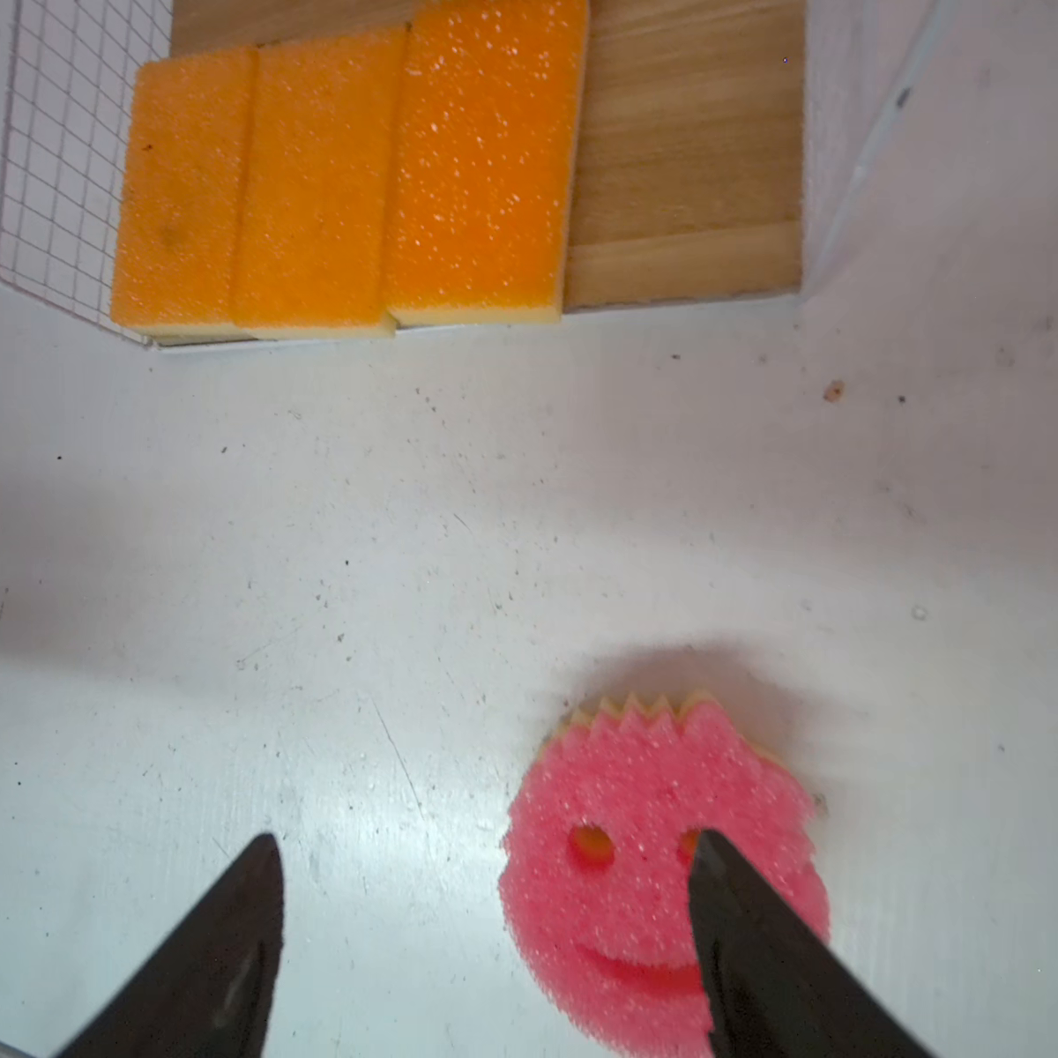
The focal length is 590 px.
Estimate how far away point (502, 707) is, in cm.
24.3
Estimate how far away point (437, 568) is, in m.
0.255
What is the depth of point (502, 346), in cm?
25.1
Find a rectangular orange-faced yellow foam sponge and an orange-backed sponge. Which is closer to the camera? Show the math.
Rectangular orange-faced yellow foam sponge: pixel (489, 112), depth: about 22.3 cm
Orange-backed sponge: pixel (637, 777), depth: about 19.0 cm
Compare the depths: 19.0 < 22.3
Closer: orange-backed sponge
